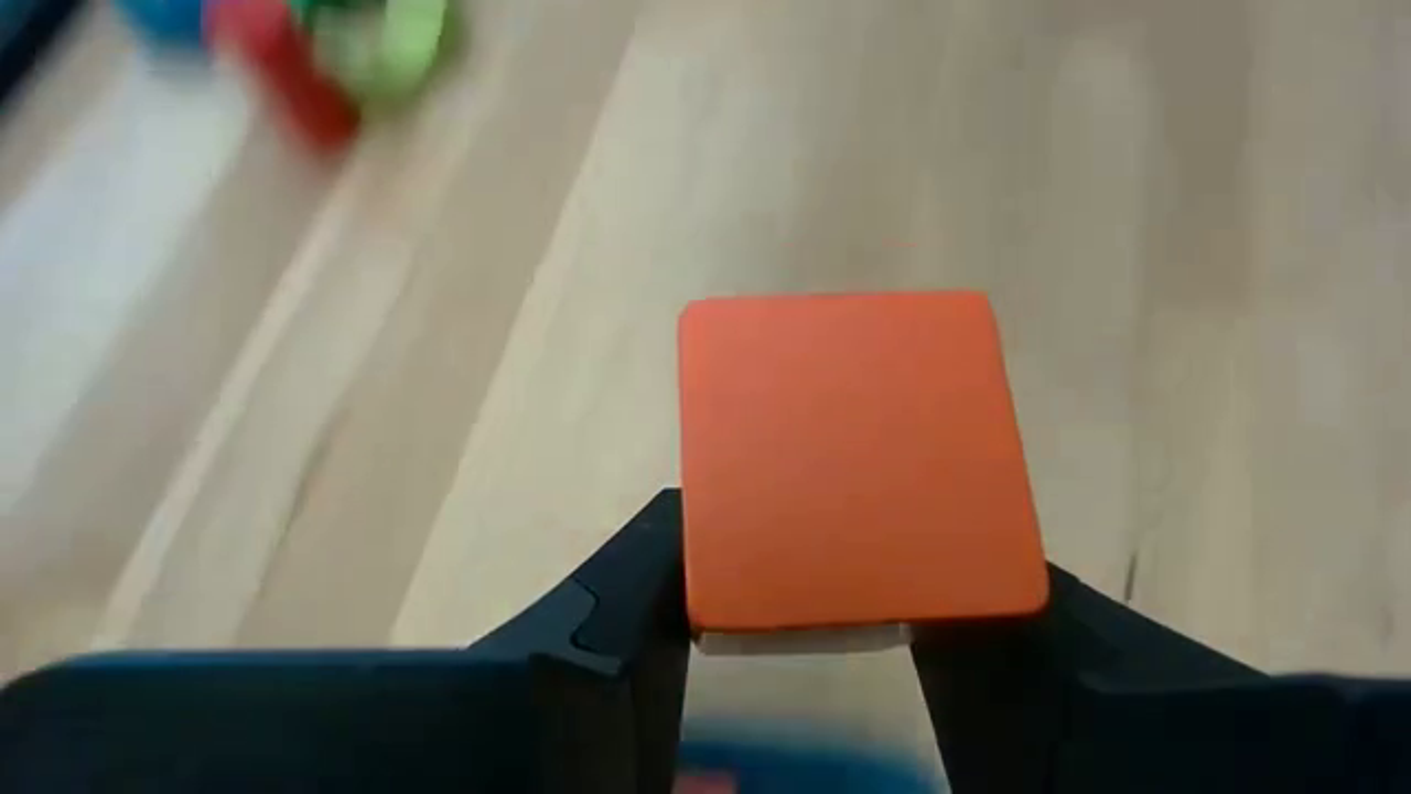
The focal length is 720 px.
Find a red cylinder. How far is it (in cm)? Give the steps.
Location: (316, 111)
Endpoints: (262, 87), (310, 42)
Size in the image = √((310 − 262)² + (87 − 42)²) = 66 px
Real size ≈ 2.4 cm
Distance = focal length × real size ÷ size in the image = 720 × 2.4 ÷ 66 = 26.2 cm
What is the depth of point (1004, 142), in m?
0.311
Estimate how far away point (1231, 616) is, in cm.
24.2
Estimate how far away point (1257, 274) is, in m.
0.292
